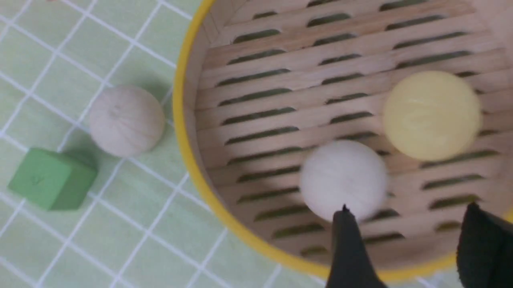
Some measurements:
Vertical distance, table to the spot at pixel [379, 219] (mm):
28
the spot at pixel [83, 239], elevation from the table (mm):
0
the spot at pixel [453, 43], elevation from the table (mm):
26
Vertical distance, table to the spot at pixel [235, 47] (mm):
36
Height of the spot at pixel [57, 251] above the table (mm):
0
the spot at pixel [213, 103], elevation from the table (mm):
36
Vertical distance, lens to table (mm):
280
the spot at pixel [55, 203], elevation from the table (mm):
40
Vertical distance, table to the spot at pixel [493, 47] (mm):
26
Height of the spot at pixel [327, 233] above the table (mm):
30
